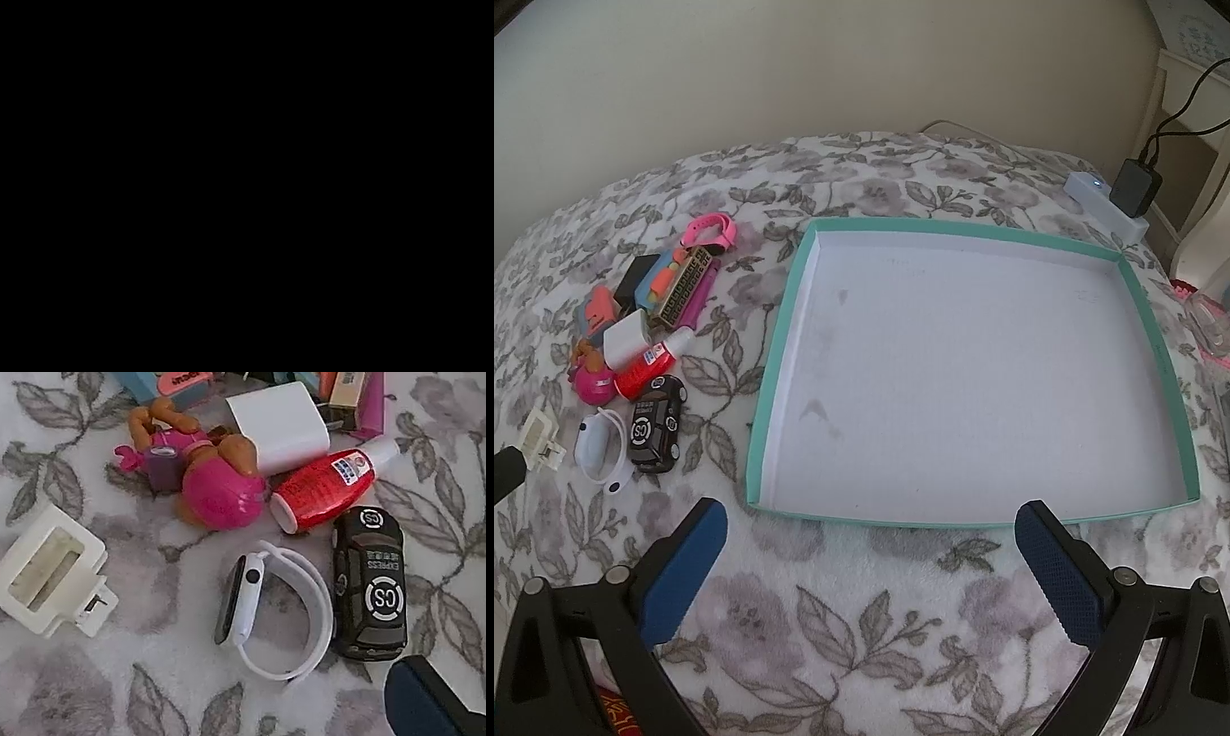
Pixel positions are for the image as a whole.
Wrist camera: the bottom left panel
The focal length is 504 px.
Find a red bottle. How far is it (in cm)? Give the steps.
Position in the image: (323, 489)
Endpoints: (322, 456), (350, 509)
Apparent size = sqrt((350 - 322)**2 + (509 - 456)**2) = 60 px
Physical size ~ 2.9 cm
Distance = focal length * physical size / apparent size = 504 * 2.9 / 60 = 24.4 cm
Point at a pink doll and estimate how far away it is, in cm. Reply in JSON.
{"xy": [213, 481], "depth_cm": 21.9}
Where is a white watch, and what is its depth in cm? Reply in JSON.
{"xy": [274, 608], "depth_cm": 22.7}
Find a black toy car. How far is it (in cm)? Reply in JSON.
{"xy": [372, 585], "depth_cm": 20.0}
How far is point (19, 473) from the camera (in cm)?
27.0
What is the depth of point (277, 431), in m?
0.239
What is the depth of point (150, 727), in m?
0.207
